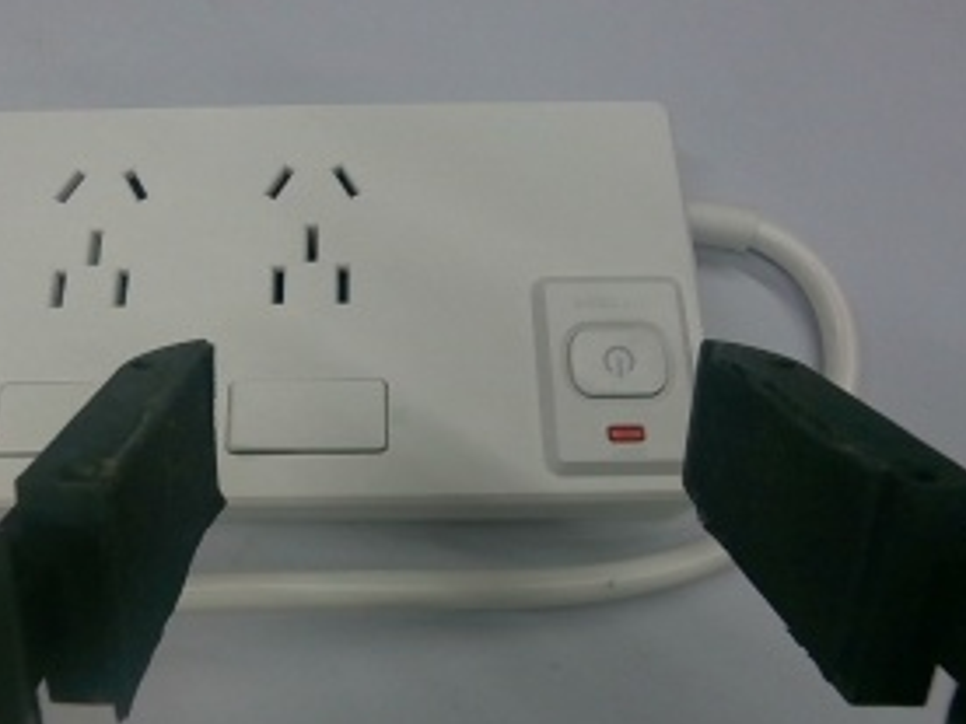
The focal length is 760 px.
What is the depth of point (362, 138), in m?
0.161
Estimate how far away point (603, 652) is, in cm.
15.0
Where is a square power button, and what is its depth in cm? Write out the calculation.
Position in the image: (614, 358)
Edges: (568, 360), (666, 360)
Span in pixels = 666 - 568 = 98 px
True span: about 1.8 cm
Distance from the camera = focal length * true span / span in pixels = 760 * 1.8 / 98 = 14.0 cm
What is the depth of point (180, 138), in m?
0.163
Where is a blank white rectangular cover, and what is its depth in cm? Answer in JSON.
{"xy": [309, 414], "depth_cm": 14.1}
